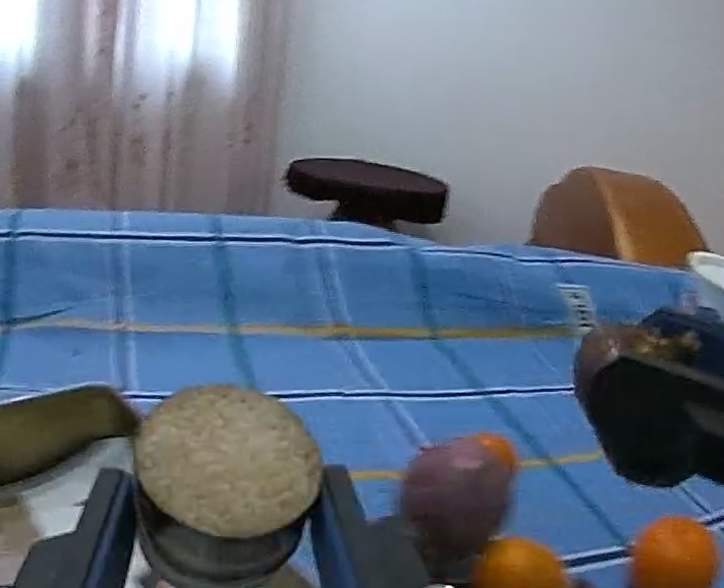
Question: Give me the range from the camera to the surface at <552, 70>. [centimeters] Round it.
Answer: 241 cm, roughly.

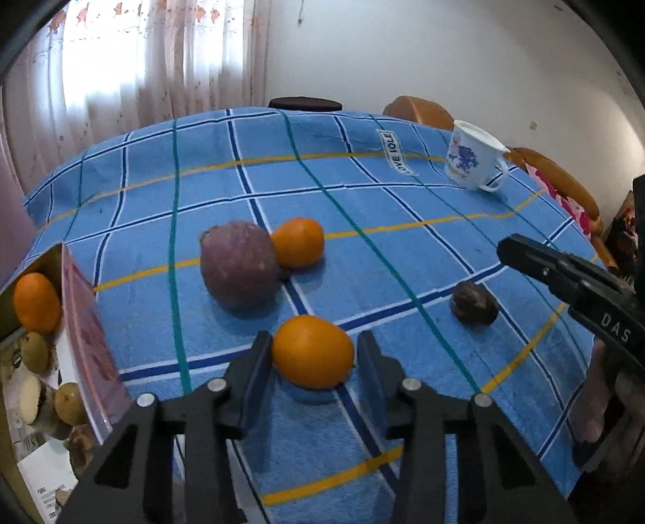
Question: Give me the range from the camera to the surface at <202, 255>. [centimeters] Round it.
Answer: 12 cm, roughly.

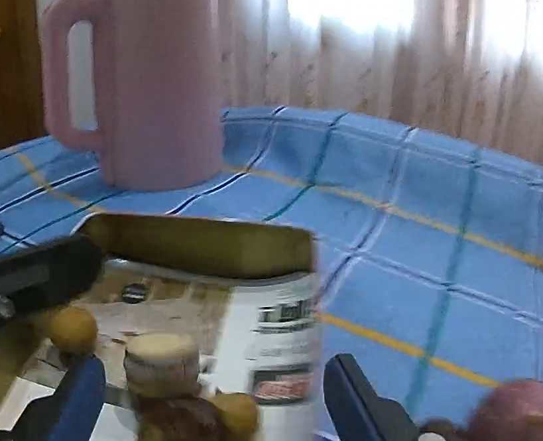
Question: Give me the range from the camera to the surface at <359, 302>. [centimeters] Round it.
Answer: 26 cm, roughly.

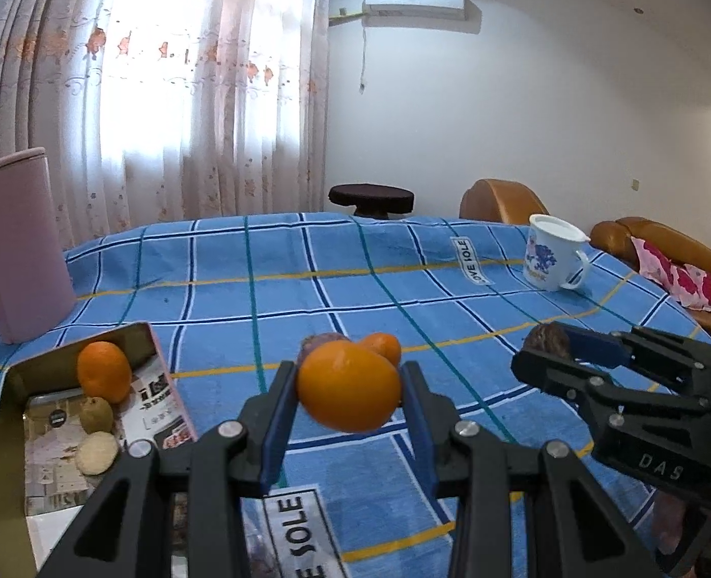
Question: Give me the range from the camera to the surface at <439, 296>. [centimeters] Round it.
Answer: 37 cm, roughly.

